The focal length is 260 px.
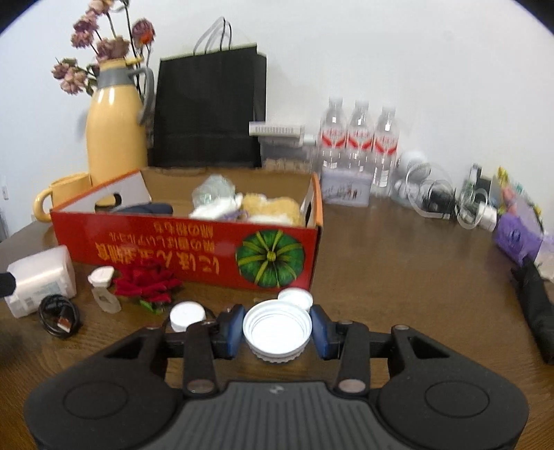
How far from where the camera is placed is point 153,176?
0.431 metres

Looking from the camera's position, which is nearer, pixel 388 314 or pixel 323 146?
pixel 388 314

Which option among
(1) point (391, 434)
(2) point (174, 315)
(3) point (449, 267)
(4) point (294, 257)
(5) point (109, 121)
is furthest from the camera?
(5) point (109, 121)

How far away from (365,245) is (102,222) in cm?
32.9

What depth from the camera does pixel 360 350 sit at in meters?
0.074

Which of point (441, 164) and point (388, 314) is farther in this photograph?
point (441, 164)

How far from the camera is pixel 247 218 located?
0.856ft

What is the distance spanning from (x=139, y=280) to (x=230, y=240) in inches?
3.45

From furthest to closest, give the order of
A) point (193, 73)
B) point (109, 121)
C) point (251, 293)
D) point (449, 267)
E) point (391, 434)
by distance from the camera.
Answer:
point (193, 73) > point (109, 121) > point (449, 267) > point (251, 293) > point (391, 434)

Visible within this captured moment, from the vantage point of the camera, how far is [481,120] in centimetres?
47.0

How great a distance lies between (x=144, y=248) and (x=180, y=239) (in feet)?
0.151

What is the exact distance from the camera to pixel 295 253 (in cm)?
21.6

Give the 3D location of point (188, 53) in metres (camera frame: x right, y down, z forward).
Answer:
(-0.241, -0.530, 0.514)

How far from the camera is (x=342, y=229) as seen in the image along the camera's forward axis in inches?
15.41

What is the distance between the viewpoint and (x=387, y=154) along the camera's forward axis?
52.7 centimetres

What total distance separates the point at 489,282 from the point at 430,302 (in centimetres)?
13.9

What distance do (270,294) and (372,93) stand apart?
1.825 ft

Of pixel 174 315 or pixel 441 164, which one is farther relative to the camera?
pixel 441 164

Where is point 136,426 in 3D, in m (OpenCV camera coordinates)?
(-0.029, 0.036, 0.037)

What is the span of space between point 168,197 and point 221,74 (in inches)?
11.39

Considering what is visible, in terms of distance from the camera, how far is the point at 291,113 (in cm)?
57.0

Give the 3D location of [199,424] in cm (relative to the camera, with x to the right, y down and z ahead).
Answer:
(-1.6, 3.6, 4.2)

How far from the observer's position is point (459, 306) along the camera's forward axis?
0.227 metres
